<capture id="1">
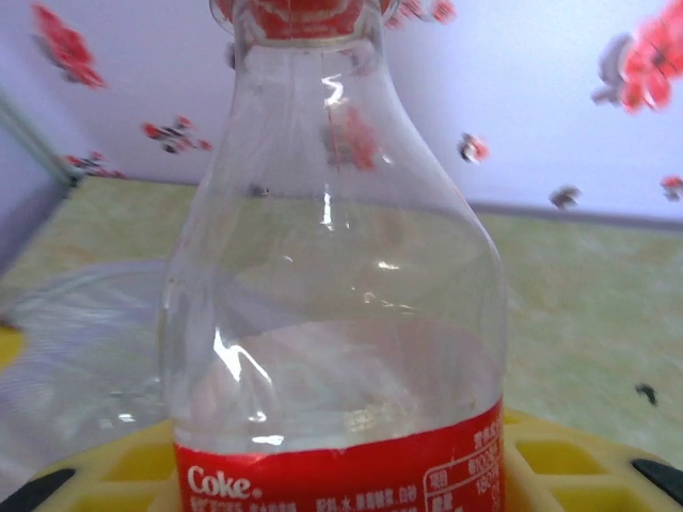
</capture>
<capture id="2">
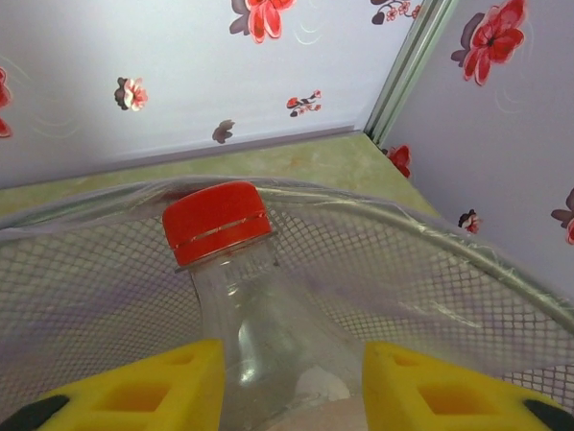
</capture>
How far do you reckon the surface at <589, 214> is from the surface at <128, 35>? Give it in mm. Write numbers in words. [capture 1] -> six hundred sixty-two millimetres
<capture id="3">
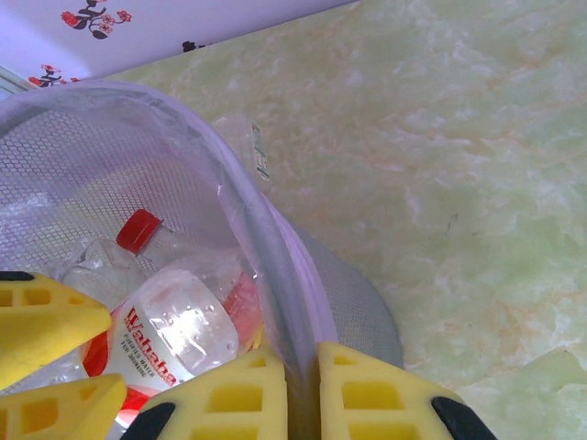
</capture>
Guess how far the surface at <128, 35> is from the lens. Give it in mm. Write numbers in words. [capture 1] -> five hundred thirty-seven millimetres
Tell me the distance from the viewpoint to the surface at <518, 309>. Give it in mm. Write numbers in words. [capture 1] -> five hundred three millimetres
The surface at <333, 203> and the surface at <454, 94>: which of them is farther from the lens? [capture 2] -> the surface at <454, 94>
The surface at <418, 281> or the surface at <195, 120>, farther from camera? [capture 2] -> the surface at <195, 120>
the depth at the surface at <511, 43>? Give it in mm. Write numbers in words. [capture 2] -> five hundred nine millimetres
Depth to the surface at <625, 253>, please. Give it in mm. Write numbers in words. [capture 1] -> five hundred twenty-four millimetres
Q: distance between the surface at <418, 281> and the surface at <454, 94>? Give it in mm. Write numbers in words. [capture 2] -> five hundred forty-three millimetres
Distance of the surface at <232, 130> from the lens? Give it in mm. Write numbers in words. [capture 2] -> five hundred sixty-eight millimetres
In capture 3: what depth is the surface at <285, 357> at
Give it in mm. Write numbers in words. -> eighty-one millimetres
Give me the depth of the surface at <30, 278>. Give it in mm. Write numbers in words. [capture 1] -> six hundred sixty millimetres
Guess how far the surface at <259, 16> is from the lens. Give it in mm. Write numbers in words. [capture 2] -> four hundred fifty-seven millimetres
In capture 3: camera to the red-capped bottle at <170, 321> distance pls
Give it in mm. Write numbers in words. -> one hundred seventy-six millimetres
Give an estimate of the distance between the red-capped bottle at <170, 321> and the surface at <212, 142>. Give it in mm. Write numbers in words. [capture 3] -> one hundred six millimetres
